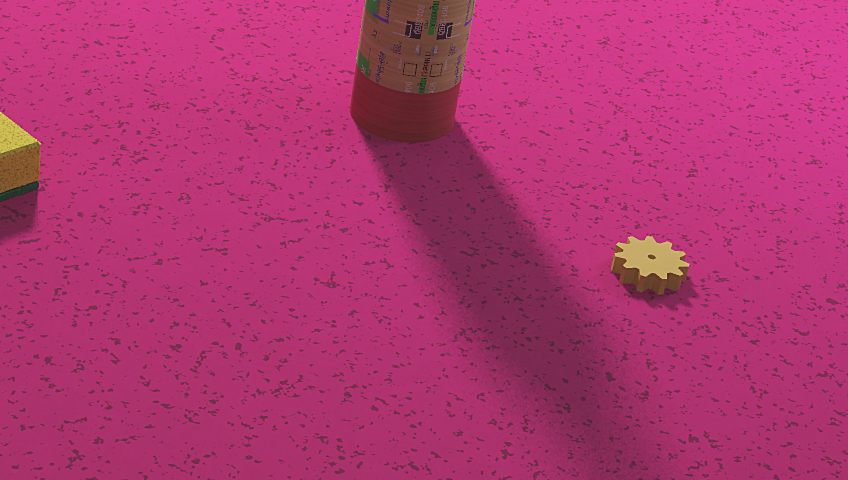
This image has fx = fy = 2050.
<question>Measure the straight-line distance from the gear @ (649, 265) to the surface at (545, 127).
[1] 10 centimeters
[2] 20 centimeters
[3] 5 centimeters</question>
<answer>2</answer>
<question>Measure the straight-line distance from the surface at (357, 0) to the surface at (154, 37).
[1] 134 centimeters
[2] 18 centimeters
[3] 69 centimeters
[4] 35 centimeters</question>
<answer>2</answer>
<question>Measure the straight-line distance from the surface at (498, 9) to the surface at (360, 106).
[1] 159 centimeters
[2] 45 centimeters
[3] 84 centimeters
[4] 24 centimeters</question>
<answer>4</answer>
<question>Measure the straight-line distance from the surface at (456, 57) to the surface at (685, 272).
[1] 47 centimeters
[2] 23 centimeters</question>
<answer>2</answer>
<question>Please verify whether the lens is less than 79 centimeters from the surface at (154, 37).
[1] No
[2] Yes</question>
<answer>1</answer>
